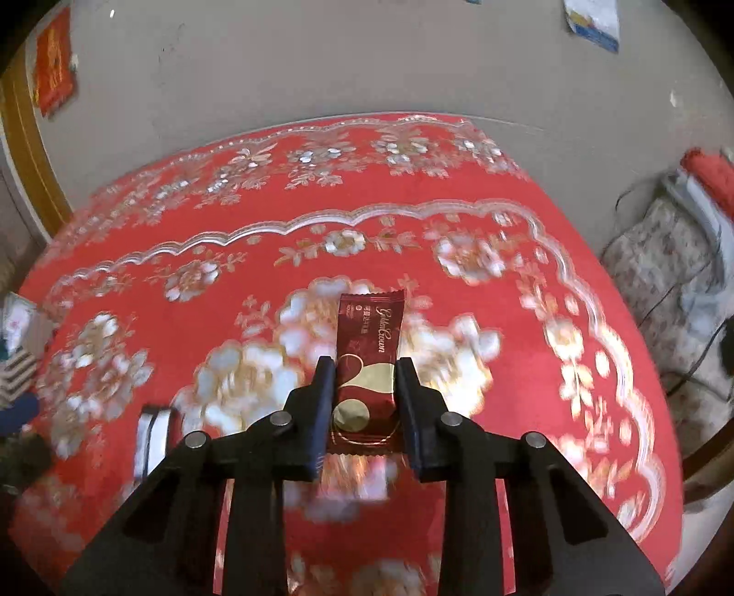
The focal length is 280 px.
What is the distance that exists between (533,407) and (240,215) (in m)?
0.258

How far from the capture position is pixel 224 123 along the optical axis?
402mm

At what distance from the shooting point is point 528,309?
0.481 ft

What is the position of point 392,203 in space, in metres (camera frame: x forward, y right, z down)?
(0.220, 0.024, -0.078)

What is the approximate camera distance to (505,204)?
215 mm

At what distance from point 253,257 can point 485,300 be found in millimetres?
156

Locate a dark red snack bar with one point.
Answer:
[367, 367]

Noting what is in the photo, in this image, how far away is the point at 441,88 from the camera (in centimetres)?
38.6

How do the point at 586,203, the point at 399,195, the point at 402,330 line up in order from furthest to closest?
the point at 586,203 > the point at 399,195 > the point at 402,330

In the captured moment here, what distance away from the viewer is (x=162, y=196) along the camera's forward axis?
284mm

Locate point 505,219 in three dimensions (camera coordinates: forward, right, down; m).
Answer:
(0.202, 0.116, -0.065)

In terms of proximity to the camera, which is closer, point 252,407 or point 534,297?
point 252,407

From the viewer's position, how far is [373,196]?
22.8cm

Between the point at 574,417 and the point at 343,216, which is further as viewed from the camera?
the point at 343,216

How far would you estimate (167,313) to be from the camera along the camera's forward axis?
0.162 meters

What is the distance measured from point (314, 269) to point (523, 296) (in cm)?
13.3

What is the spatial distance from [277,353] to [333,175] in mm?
193

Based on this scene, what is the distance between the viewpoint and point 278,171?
0.915 feet
